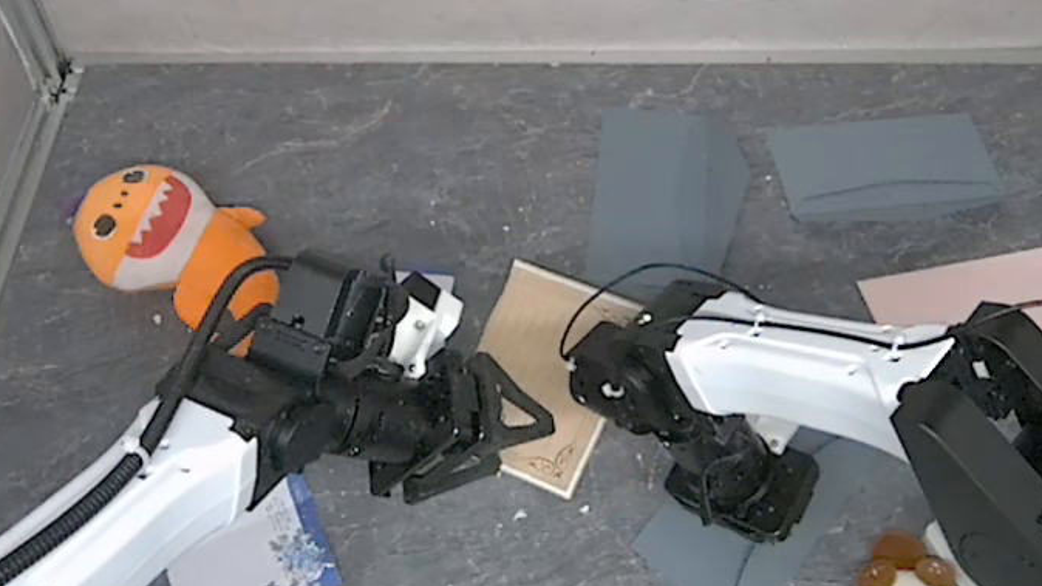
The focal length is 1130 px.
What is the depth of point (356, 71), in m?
1.232
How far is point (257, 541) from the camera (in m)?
0.896
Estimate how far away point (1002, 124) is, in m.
1.182
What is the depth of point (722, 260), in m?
1.051
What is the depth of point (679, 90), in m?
1.213
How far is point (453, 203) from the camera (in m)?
1.114
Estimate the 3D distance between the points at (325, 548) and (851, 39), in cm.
77.5
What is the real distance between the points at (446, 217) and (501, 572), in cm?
35.0
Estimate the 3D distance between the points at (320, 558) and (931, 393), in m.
0.531
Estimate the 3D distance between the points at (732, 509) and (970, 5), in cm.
67.3
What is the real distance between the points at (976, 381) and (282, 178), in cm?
74.2
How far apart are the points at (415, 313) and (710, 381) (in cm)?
22.4
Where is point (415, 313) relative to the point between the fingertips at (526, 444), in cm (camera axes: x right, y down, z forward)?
-7.8, -9.5, -1.1
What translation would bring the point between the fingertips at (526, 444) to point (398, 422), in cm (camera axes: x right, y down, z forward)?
-8.1, -3.6, -8.9
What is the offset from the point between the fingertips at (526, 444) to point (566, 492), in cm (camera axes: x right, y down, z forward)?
3.2, 6.8, 11.5
